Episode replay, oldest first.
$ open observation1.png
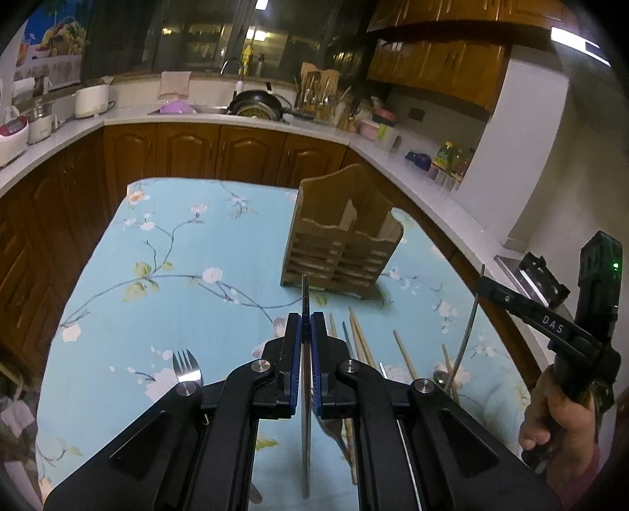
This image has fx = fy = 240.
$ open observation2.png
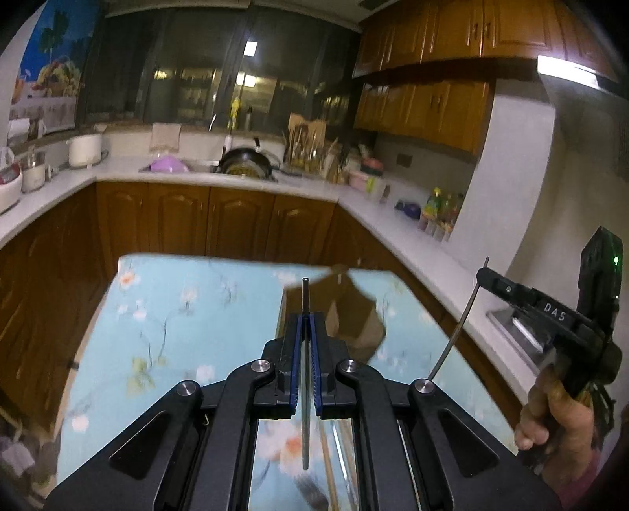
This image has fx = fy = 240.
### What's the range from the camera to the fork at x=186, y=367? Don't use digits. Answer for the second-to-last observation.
two hundred twenty-three millimetres

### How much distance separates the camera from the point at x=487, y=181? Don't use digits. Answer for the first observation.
seven hundred thirty-eight millimetres

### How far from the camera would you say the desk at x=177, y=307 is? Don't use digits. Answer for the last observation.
four hundred twenty-four millimetres

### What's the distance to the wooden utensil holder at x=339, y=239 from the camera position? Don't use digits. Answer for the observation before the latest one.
three hundred nine millimetres

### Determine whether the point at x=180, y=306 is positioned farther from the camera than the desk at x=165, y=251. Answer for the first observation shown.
no

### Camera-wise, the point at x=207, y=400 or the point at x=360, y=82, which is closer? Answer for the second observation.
the point at x=207, y=400

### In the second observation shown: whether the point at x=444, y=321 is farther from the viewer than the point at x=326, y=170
no

